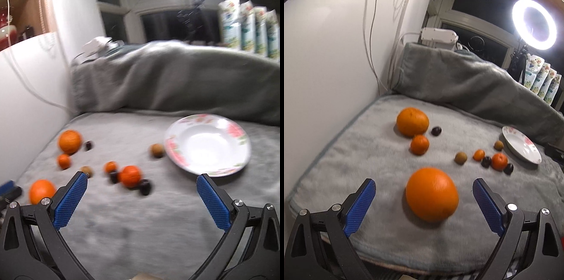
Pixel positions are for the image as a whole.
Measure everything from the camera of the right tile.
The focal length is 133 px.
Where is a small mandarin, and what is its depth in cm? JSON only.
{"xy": [419, 145], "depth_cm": 24.1}
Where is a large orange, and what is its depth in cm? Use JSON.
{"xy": [432, 194], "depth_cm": 13.6}
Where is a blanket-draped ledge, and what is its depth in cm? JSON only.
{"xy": [470, 80], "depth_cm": 38.1}
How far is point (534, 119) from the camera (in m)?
0.413
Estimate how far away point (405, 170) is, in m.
0.215
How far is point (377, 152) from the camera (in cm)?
23.2
